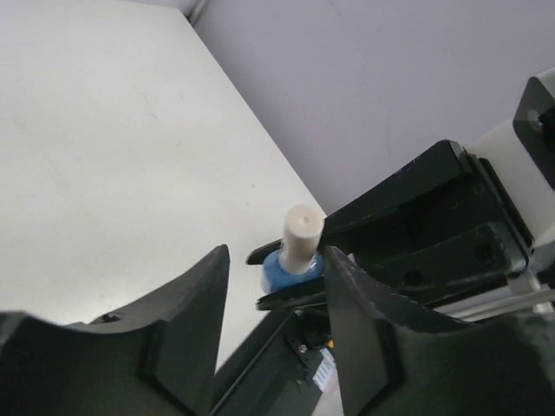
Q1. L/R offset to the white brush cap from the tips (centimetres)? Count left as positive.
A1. -1.1

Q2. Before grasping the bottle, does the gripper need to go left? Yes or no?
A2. no

